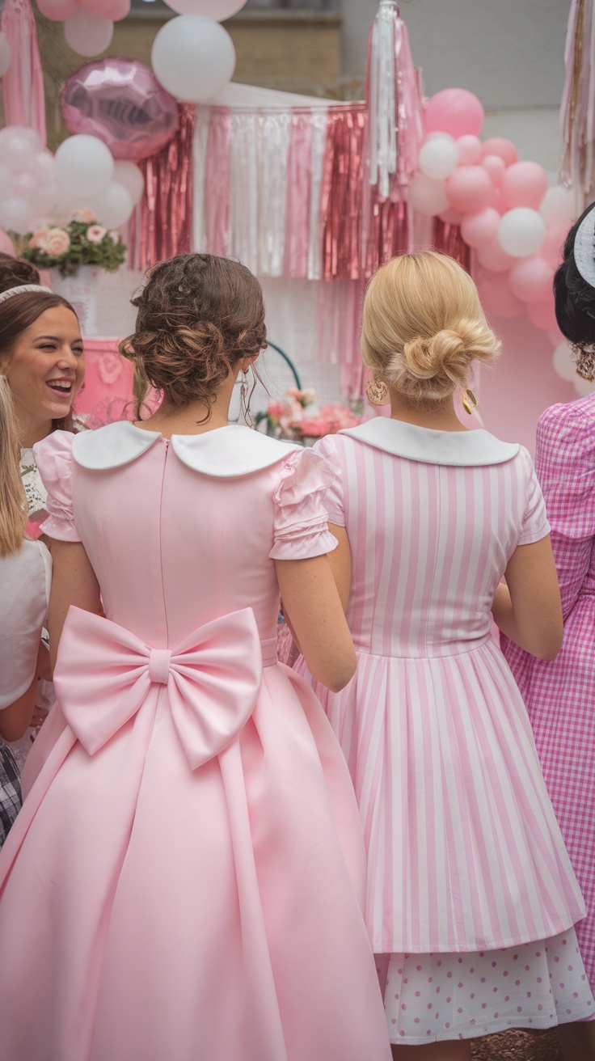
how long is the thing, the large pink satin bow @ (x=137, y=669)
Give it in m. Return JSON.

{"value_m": 0.338}

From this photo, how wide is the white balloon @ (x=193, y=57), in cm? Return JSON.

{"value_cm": 28.2}

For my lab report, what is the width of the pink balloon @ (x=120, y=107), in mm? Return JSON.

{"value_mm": 384}

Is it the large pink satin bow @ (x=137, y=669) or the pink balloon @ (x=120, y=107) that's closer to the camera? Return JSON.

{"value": "large pink satin bow"}

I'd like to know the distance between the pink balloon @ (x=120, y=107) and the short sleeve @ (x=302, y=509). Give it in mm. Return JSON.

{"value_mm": 2765}

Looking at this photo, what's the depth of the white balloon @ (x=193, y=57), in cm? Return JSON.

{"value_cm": 458.0}

